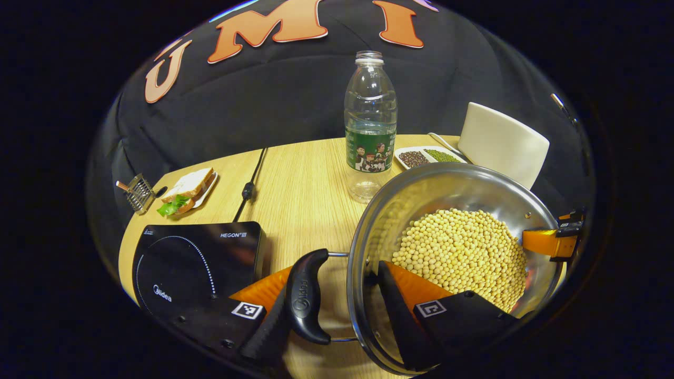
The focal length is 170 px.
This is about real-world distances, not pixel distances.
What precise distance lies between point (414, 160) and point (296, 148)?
29.4cm

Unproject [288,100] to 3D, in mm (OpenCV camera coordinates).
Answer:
(-134, -290, 398)

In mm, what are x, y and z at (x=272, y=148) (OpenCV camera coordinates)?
(-183, -137, 445)

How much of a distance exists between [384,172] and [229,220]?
249 millimetres

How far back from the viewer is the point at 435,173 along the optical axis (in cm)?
15.7

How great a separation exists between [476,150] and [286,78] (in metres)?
0.51

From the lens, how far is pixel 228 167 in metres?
0.38

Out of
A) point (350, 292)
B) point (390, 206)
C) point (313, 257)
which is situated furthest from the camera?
point (390, 206)

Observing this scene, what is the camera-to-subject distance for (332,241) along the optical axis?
19.8 cm

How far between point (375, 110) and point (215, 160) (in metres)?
0.52

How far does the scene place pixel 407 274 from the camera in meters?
0.11

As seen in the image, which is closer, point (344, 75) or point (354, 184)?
point (354, 184)

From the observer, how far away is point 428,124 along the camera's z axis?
40.8 centimetres

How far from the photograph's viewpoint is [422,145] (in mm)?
379

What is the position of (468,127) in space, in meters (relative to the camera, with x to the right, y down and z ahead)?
(0.296, -0.160, 0.263)

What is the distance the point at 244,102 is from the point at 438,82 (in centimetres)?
55.1

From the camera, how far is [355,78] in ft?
0.46

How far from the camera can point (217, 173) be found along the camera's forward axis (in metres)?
0.34

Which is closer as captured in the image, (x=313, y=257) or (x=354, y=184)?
(x=313, y=257)

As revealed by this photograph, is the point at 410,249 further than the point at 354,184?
No

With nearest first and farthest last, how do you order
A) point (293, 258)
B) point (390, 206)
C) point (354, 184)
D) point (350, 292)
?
point (350, 292) < point (390, 206) < point (293, 258) < point (354, 184)

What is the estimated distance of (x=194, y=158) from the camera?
48.2 cm
